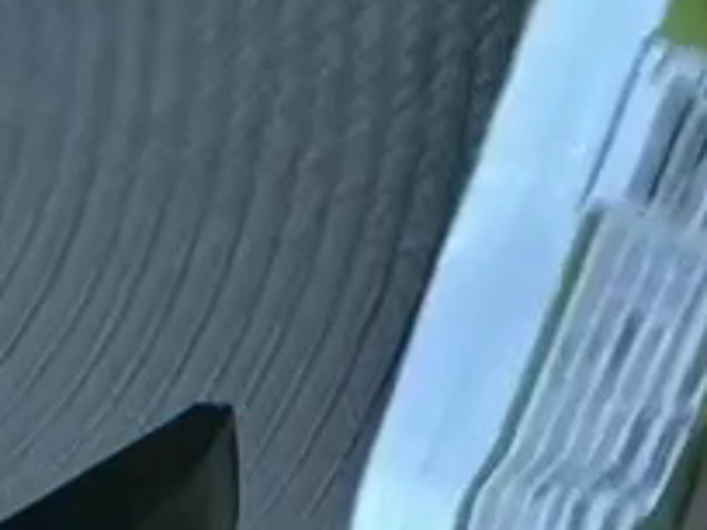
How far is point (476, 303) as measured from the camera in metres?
0.13

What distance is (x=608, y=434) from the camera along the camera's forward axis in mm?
131

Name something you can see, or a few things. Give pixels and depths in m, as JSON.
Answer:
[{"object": "silver-white bar", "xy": [639, 226], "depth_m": 0.123}]

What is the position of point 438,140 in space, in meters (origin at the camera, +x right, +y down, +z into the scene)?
(0.012, -0.017, 0.153)

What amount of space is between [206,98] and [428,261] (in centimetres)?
3.8

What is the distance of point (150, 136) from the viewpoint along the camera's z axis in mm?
157

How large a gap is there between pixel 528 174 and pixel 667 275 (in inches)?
0.75

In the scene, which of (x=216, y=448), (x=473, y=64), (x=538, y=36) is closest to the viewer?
(x=216, y=448)

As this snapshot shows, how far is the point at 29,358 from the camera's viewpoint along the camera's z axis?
166 millimetres

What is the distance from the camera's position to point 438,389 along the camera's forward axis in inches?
5.34

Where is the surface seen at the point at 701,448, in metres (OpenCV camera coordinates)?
(0.042, 0.022, 0.133)

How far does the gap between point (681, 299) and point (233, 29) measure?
0.07 metres

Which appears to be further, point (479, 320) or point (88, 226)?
point (88, 226)

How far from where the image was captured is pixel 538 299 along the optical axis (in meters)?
0.13

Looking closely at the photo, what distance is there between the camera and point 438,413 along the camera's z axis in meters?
0.14

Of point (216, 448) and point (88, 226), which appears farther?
point (88, 226)

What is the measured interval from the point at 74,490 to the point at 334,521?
86 millimetres

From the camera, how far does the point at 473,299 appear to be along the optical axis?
0.13m
